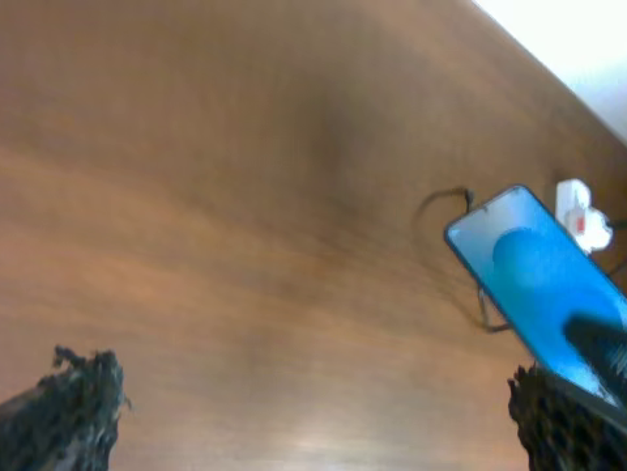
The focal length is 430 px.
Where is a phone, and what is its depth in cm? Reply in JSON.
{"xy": [544, 281], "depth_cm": 30.5}
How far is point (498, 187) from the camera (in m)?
0.577
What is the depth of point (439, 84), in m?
0.537
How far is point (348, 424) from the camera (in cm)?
38.8
